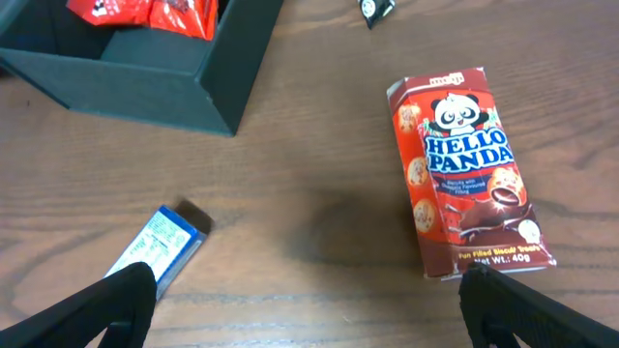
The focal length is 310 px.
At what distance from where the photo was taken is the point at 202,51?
0.320 metres

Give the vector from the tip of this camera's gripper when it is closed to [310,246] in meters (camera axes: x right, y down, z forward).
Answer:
(0.004, 0.021, 0.141)

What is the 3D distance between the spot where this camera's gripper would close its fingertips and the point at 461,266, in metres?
0.126

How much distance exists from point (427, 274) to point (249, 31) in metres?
0.233

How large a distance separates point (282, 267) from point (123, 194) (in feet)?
0.501

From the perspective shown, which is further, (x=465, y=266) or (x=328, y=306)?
(x=328, y=306)

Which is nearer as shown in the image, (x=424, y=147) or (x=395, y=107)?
(x=424, y=147)

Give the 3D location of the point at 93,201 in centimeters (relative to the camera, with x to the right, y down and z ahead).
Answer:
(-18.3, 2.5, 26.8)

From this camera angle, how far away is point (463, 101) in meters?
0.218

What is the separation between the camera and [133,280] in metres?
0.088

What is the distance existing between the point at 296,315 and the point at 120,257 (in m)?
0.132

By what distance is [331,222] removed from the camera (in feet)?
0.791

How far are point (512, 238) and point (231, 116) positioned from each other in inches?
8.63

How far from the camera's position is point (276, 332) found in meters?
0.216

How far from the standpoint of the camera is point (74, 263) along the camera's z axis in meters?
0.248

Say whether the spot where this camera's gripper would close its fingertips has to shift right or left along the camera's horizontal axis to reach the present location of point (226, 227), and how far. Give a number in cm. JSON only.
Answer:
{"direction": "left", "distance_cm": 6.3}

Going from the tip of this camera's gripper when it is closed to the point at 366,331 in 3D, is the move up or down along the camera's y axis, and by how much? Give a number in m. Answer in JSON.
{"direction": "down", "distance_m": 0.072}

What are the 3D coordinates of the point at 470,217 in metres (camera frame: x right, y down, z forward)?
(0.100, 0.028, 0.190)

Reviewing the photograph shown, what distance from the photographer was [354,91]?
0.285 meters

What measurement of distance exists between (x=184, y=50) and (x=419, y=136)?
251mm

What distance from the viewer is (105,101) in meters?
0.272

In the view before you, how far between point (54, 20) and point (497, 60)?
1.312ft

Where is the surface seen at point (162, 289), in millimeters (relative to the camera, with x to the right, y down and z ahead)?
(-105, 86, 227)

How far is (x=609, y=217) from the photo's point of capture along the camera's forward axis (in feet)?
0.729

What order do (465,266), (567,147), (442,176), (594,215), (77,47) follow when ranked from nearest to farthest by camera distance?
(465,266) → (442,176) → (594,215) → (567,147) → (77,47)

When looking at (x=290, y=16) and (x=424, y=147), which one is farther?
(x=290, y=16)

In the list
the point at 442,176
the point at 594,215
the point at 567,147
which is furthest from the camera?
the point at 567,147
